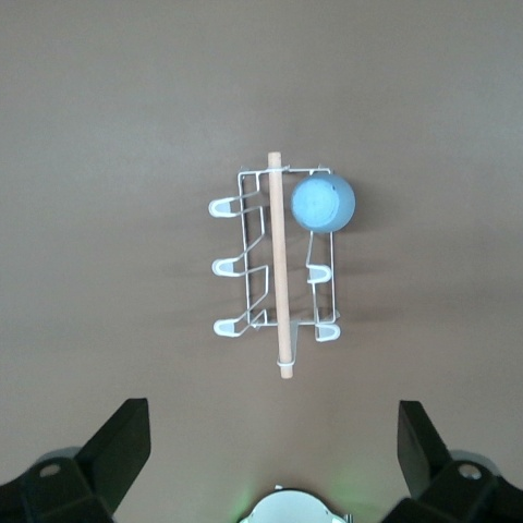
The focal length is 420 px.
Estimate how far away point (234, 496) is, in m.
0.720
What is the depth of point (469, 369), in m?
0.661
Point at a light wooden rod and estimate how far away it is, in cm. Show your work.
Location: (276, 267)
Opposite edges: (274, 151), (286, 378)
Span in the image = √((286 - 274)² + (378 - 151)²) = 227 px
Physical span ≈ 25.1 cm
Distance = focal length · physical span / span in the image = 420 · 25.1 / 227 = 46.4 cm
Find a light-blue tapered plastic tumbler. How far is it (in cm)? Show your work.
Location: (324, 203)
Opposite edges: (323, 173), (323, 232)
Span in the image = 232 - 173 = 59 px
Physical span ≈ 6.5 cm
Distance = focal length · physical span / span in the image = 420 · 6.5 / 59 = 46.3 cm
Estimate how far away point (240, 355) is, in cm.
67.0
